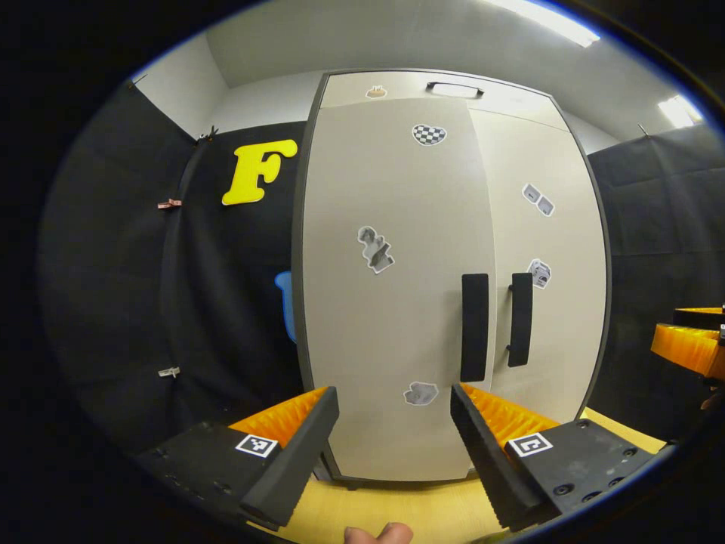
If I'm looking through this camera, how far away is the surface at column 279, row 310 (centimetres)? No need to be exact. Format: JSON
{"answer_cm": 79}
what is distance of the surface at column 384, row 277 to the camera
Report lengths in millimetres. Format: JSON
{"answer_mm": 281}
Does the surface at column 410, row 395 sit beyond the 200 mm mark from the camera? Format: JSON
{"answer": true}
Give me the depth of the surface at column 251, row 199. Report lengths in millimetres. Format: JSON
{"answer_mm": 807}
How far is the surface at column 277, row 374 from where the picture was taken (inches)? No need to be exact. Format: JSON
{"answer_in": 30}
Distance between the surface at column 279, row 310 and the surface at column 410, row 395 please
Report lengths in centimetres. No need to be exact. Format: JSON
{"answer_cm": 62}
